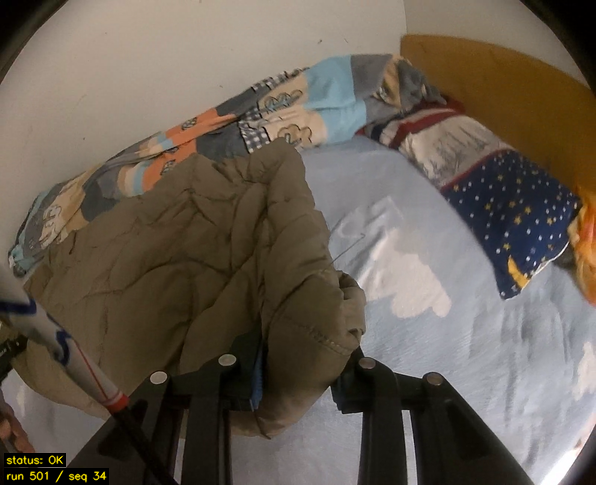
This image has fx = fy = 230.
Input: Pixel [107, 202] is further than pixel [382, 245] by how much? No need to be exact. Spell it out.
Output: one hundred ninety-eight millimetres
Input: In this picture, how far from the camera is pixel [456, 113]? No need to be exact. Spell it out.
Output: four hundred thirty-two millimetres
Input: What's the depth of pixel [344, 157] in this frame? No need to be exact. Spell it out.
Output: five hundred two millimetres
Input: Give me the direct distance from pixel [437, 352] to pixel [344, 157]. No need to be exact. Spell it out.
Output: four hundred fifty-nine millimetres
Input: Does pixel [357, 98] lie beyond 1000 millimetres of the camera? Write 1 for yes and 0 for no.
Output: 0
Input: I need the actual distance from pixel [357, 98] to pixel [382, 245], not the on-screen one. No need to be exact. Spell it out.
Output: three hundred eighty-four millimetres
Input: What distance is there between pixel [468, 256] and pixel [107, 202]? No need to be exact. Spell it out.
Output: eight hundred fifty-nine millimetres
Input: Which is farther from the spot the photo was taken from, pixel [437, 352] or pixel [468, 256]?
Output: pixel [468, 256]
